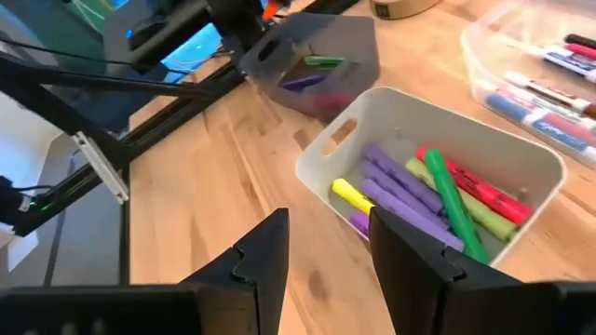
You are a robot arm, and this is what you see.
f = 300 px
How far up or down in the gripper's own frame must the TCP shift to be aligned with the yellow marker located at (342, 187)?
down: 8.9 cm

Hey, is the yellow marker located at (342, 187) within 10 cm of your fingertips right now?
no

